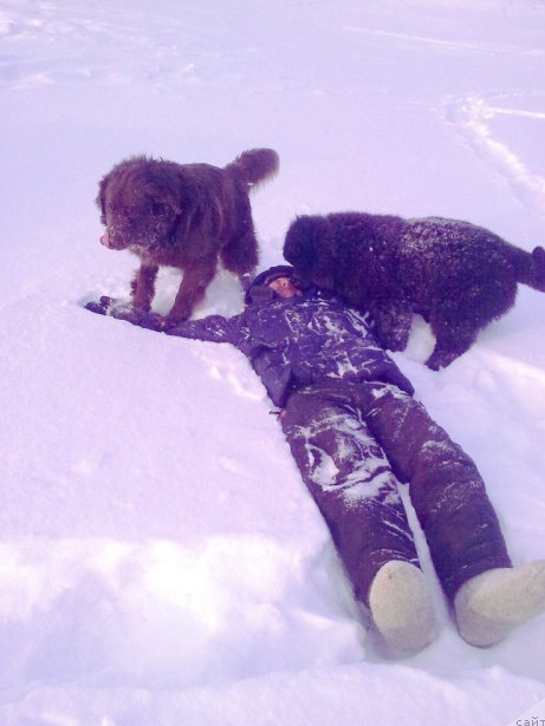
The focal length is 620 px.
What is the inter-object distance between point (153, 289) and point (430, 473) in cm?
180

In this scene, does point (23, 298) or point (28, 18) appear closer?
point (23, 298)

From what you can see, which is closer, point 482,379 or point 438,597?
point 438,597

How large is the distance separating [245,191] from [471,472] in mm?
2221

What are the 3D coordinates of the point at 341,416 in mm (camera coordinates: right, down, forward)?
(271, 210, 2428)

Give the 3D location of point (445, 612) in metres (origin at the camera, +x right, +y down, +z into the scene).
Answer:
(0.55, 0.80, 1.96)

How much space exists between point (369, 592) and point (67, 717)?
2.87ft

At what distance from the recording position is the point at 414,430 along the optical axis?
236 centimetres

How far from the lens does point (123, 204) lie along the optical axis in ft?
9.12

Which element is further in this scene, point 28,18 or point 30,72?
point 28,18

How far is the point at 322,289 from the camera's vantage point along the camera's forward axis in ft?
10.7

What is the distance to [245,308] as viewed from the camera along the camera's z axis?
3266 mm

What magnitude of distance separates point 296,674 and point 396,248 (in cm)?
221

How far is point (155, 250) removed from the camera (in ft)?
9.79

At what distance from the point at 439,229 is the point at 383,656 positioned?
2084 millimetres

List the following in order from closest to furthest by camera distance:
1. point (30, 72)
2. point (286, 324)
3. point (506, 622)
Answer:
point (506, 622)
point (286, 324)
point (30, 72)

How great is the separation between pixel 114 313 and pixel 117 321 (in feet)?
0.20

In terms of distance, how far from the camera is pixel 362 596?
1904 mm

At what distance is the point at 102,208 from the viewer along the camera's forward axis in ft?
9.73

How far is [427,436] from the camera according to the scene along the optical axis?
2.31 metres

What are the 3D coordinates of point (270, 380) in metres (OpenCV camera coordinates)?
(-0.01, 0.08, 2.69)

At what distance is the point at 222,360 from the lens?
2871mm

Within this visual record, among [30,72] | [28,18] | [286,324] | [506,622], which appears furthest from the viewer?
[28,18]
